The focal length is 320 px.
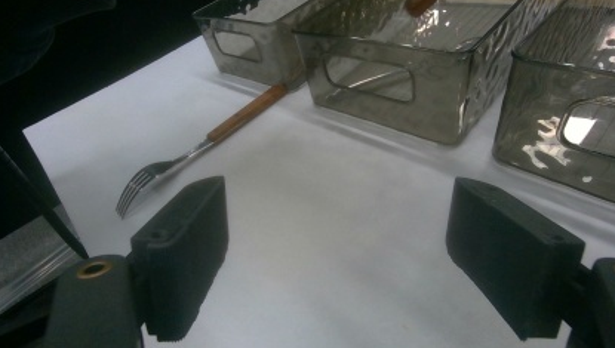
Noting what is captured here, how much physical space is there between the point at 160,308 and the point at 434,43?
0.374 meters

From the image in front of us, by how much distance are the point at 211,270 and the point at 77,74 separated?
0.951 meters

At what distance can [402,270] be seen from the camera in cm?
18.6

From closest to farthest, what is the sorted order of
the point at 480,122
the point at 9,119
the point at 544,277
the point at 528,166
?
1. the point at 544,277
2. the point at 528,166
3. the point at 480,122
4. the point at 9,119

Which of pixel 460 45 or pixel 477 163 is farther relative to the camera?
pixel 460 45

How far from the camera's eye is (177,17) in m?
0.729

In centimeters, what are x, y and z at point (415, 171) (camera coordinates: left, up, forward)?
(-7.9, 0.2, 23.5)

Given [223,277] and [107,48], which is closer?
[223,277]

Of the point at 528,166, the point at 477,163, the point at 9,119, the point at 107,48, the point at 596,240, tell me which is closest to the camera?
the point at 596,240

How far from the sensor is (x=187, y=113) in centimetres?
37.4

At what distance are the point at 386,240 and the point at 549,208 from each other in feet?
0.322

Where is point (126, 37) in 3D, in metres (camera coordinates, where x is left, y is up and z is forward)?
(0.428, 0.323, 0.756)

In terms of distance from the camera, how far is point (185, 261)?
0.071 m

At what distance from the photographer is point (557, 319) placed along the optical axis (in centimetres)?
6.8

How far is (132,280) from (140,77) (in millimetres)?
502

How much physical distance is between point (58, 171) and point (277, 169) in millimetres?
258

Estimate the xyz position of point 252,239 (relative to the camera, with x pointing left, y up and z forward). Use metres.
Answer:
(0.038, -0.046, 0.226)

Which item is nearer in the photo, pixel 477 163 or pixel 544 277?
pixel 544 277

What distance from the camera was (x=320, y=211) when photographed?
0.755 feet

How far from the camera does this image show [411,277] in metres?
0.182

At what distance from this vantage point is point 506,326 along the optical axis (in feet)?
0.507

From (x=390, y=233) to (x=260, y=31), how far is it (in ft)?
0.763

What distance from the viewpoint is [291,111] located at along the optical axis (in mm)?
327
